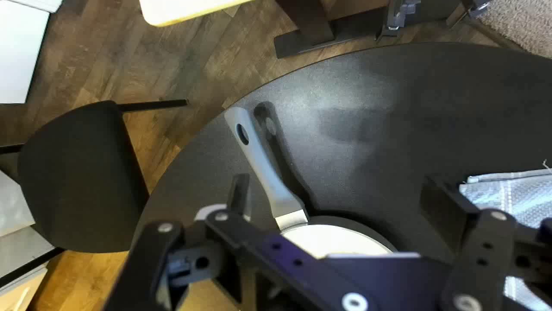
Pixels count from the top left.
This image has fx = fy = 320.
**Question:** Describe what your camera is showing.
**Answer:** A black gripper is over a dark round table with a grey-handled pan and a light blue cloth on it, and a black chair stands on the wooden floor beside it.

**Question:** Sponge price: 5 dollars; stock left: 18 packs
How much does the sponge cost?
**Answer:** The sponge costs 5 dollars.

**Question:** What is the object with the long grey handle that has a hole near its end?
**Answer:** It looks like a pan with a grey handle and a pale inside.

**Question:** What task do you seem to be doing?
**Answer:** Reaching for a pan

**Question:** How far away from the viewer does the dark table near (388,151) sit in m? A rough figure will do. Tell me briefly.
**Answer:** Close to 0.47 meters.

